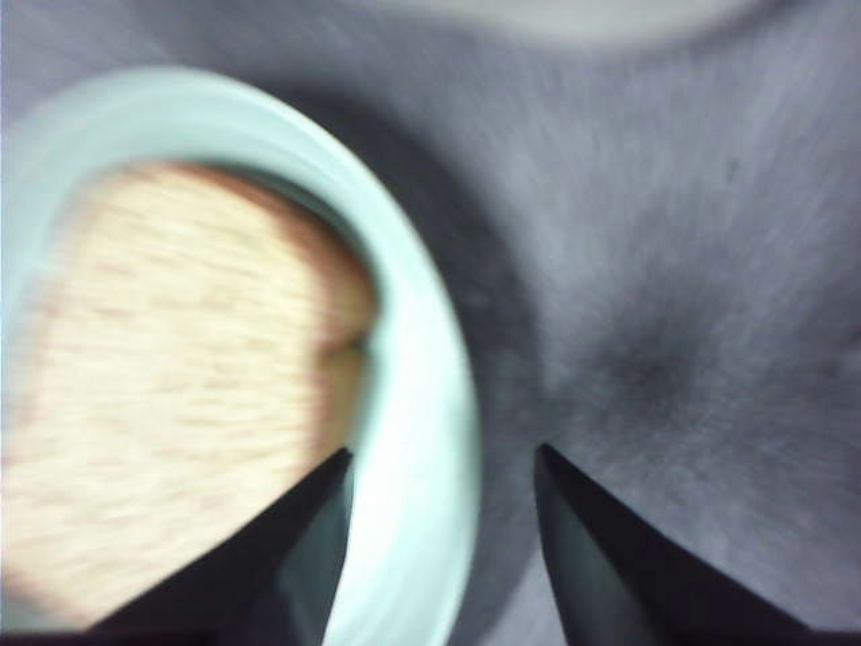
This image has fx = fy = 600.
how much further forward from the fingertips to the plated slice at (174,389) 0.048 m
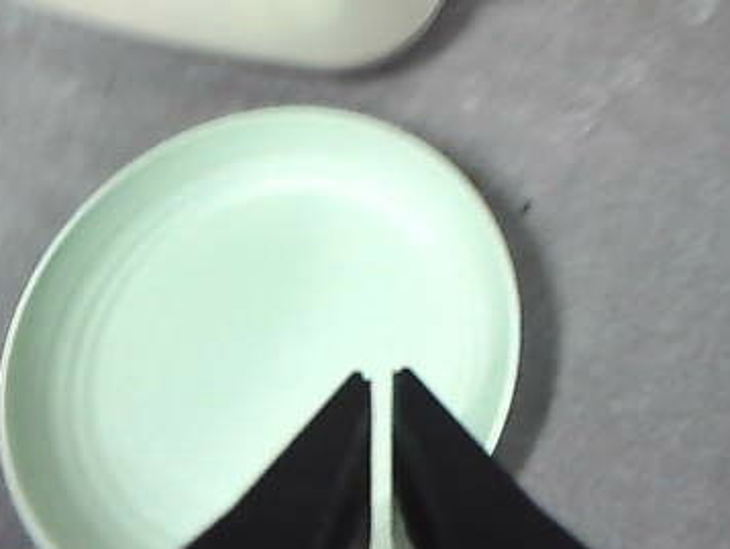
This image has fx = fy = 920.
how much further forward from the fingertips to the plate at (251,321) 0.214 m
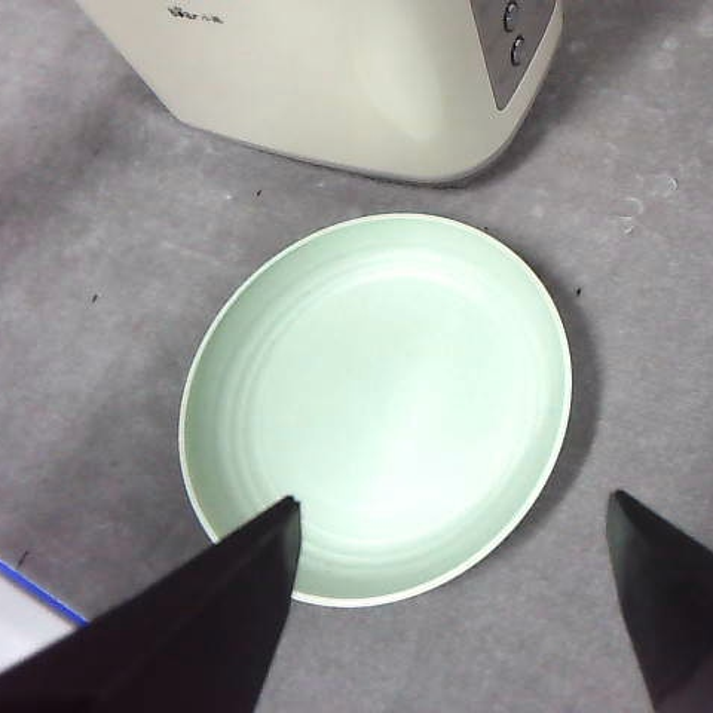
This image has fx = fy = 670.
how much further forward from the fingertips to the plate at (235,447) 0.202 m
